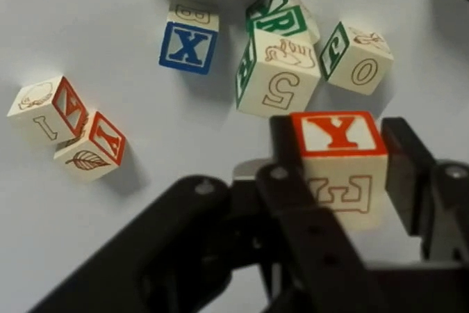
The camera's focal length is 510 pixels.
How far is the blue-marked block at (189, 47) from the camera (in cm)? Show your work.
Physical size ≈ 2.8 cm
Edge pixels: (163, 42), (212, 53)
Apparent size = √((212 − 163)² + (53 − 42)²) = 50 px
Distance from the camera = focal length × physical size / apparent size = 510 × 2.8 / 50 = 28.6 cm
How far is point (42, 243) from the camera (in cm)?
41.5
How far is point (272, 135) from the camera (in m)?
0.15
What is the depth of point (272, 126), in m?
0.16
